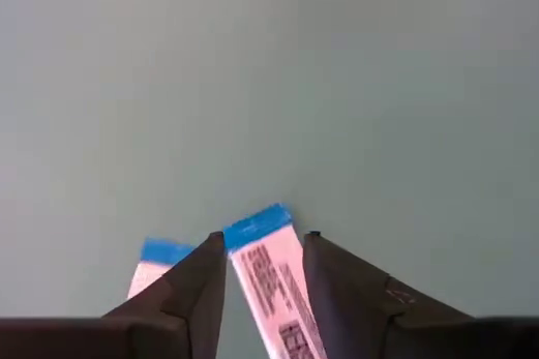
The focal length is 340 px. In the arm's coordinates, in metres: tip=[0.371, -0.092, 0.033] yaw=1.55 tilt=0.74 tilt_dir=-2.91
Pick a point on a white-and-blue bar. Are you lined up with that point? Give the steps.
White-and-blue bar: at (274, 285)
Where the gripper would land if it went straight down: (276, 261)
Gap right in the picture ≈ -0.001 m
Gap up in the picture ≈ -0.009 m
Picture right, in the arm's axes = (cos(yaw), sin(yaw)) = (cos(1.55), sin(1.55)) = (0.021, 1.000)
Picture up, in the arm's axes = (-sin(yaw), cos(yaw)) = (-1.000, 0.021)
Move = gap right * picture right + gap up * picture up = -0.001 * (0.021, 1.000) + (-0.009) * (-1.000, 0.021) = (0.009, -0.001) m
Goal = tip + move = (0.371, -0.092) + (0.009, -0.001) = (0.380, -0.093) m
Length of the move = sqrt(0.009^2 + (-0.001)^2) = 0.009 m
Lined up (within 0.02 m)? 0.009 < 0.02, so yes
